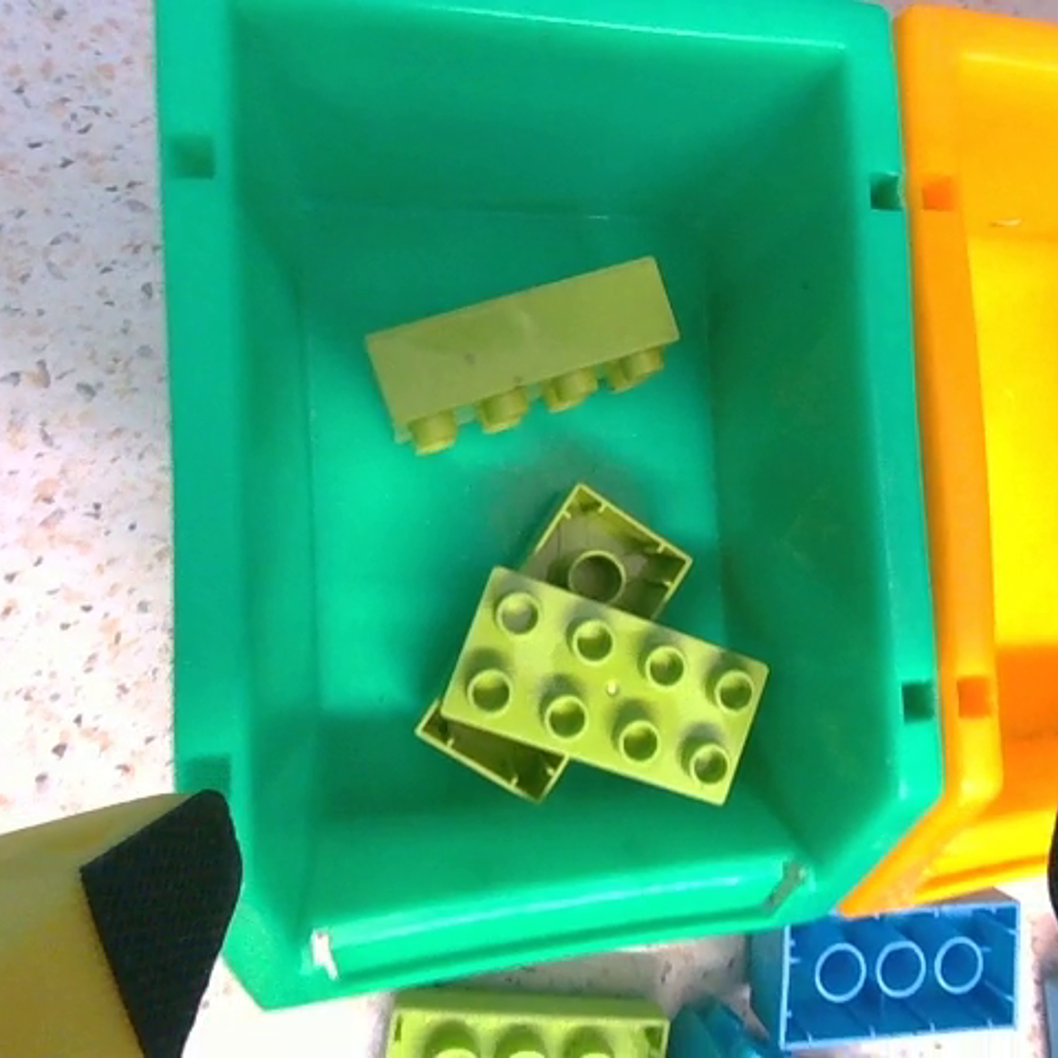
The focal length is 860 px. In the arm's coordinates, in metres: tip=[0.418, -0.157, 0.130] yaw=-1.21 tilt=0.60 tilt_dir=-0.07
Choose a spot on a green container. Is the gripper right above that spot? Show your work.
Green container: at (236, 552)
Where the gripper would land: (535, 726)
Offset right in the picture: about -0.049 m
Offset up in the picture: about 0.032 m
Picture right, in the arm's axes = (cos(yaw), sin(yaw)) = (cos(-1.21), sin(-1.21)) = (0.353, -0.936)
Picture up, in the arm's axes = (-sin(yaw), cos(yaw)) = (0.936, 0.353)
Move = offset right * picture right + offset up * picture up = -0.049 * (0.353, -0.936) + 0.032 * (0.936, 0.353) = (0.013, 0.057) m
New position = tip + move = (0.418, -0.157) + (0.013, 0.057) = (0.431, -0.100) m
Distance to move = sqrt(0.013^2 + 0.057^2) = 0.058 m
Lined up (within 0.02 m)? 0.058 >= 0.02, so no
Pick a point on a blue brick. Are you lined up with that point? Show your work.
Blue brick: at (898, 970)
Where the gripper would land: (535, 726)
Offset right in the picture: about 0.092 m
Offset up in the picture: about -0.066 m
Picture right, in the arm's axes = (cos(yaw), sin(yaw)) = (cos(-1.21), sin(-1.21)) = (0.353, -0.936)
Picture up, in the arm's axes = (-sin(yaw), cos(yaw)) = (0.936, 0.353)
Move = offset right * picture right + offset up * picture up = 0.092 * (0.353, -0.936) + (-0.066) * (0.936, 0.353) = (-0.029, -0.109) m
New position = tip + move = (0.418, -0.157) + (-0.029, -0.109) = (0.389, -0.266) m
Distance to move = sqrt((-0.029)^2 + (-0.109)^2) = 0.113 m
Lined up (within 0.02 m)? 0.113 >= 0.02, so no
